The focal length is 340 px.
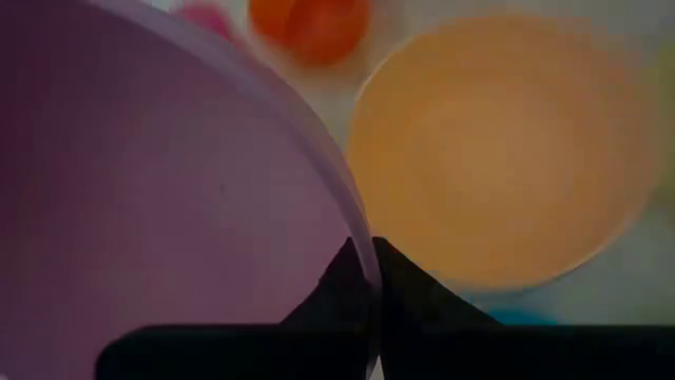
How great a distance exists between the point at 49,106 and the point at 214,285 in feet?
0.273

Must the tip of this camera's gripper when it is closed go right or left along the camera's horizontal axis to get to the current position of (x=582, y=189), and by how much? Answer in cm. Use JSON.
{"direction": "right", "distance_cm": 13.0}

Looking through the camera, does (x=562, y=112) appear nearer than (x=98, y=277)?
No

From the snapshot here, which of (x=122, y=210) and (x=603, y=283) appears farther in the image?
(x=603, y=283)

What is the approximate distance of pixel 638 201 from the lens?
6.90 inches

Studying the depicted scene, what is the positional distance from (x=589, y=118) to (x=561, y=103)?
0.056 feet

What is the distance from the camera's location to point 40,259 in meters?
0.132

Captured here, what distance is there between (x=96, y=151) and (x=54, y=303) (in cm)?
6.6

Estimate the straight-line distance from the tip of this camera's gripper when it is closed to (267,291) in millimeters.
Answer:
45

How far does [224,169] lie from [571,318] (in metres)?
0.246

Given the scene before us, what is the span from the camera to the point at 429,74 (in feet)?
0.735

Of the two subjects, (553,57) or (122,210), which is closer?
(122,210)

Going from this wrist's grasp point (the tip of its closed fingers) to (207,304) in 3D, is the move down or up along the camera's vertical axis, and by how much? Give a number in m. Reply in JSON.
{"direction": "down", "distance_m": 0.025}

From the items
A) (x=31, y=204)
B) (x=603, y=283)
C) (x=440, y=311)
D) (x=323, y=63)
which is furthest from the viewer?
(x=323, y=63)

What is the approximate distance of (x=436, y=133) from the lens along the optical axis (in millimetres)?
233

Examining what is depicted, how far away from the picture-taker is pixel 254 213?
0.122 m

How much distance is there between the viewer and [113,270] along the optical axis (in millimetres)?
136

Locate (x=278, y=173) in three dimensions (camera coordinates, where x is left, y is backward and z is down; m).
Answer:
(0.021, -0.114, -0.007)

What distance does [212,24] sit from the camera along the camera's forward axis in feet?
1.243

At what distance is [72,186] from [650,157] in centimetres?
26.8

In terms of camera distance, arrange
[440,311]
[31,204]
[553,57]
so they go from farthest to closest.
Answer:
[553,57] > [31,204] > [440,311]

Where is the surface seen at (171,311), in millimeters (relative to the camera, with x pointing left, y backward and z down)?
(68, -137, 48)

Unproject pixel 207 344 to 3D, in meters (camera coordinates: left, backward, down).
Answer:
(0.014, -0.035, 0.016)

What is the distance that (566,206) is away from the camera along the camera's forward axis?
0.650 feet

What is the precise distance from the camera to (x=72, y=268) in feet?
0.440

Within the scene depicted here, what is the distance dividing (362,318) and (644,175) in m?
0.197

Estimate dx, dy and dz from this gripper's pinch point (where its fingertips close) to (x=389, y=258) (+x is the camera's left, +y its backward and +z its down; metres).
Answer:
(-0.003, 0.021, -0.002)
